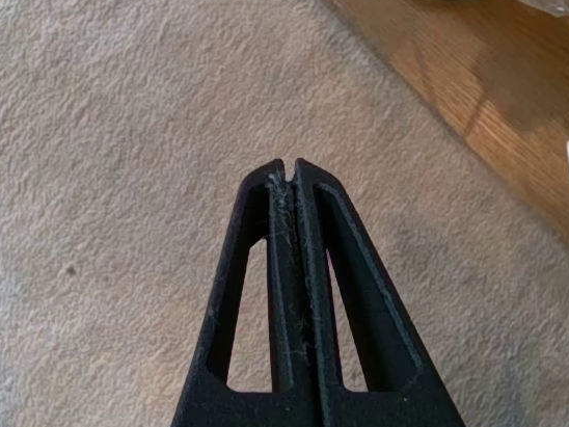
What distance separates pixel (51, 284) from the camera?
599 millimetres.
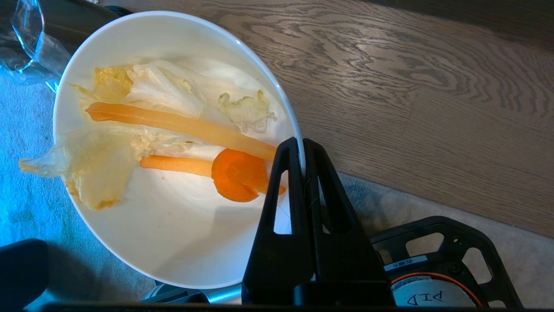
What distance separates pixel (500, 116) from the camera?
650 millimetres.
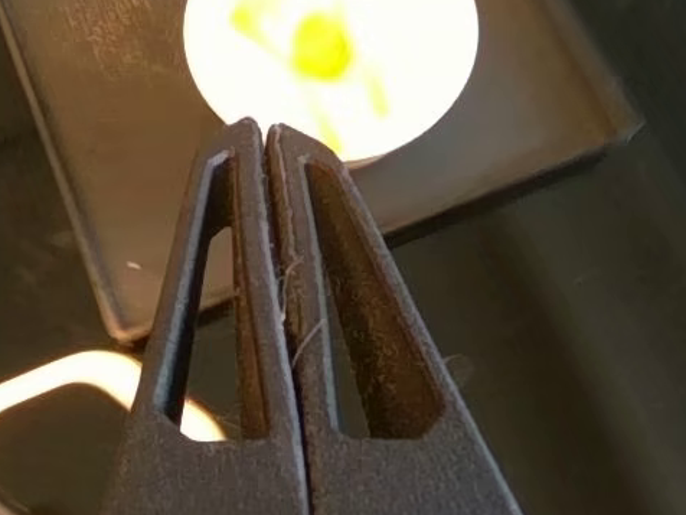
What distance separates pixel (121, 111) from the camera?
411 millimetres.
